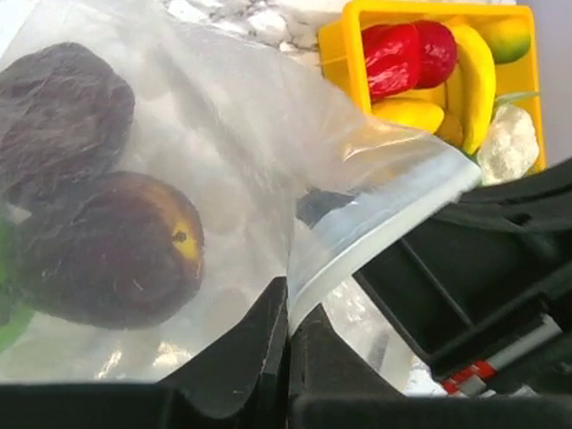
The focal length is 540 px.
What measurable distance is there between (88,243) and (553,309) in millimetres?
237

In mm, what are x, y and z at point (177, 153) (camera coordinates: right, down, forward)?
(-65, -36, 329)

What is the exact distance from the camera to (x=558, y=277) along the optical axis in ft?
0.606

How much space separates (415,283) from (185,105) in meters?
0.192

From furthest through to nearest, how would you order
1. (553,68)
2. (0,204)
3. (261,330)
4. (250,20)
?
1. (553,68)
2. (250,20)
3. (0,204)
4. (261,330)

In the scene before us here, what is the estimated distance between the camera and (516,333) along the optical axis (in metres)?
0.188

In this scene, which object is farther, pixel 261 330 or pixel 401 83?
pixel 401 83

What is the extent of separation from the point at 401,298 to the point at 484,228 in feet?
0.137

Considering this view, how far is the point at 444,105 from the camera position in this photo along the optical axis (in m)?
0.669

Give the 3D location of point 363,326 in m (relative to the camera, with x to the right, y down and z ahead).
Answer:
(0.087, 0.126, 0.604)

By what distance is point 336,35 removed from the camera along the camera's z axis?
52.6 cm

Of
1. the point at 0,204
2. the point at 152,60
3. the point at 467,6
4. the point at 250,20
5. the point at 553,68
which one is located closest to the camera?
the point at 0,204

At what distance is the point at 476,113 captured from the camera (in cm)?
64.1

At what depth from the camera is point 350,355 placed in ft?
0.303

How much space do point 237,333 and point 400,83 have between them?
1.598 ft

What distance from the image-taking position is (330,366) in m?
0.087

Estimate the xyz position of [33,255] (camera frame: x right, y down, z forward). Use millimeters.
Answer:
(-138, 23, 300)

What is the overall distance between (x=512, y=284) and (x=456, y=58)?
0.450 meters

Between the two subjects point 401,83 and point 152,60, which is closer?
point 152,60

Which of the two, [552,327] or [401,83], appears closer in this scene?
[552,327]

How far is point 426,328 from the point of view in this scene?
0.682ft

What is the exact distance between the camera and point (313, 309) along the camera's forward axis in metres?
0.118

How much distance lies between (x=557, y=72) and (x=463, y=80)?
275 millimetres
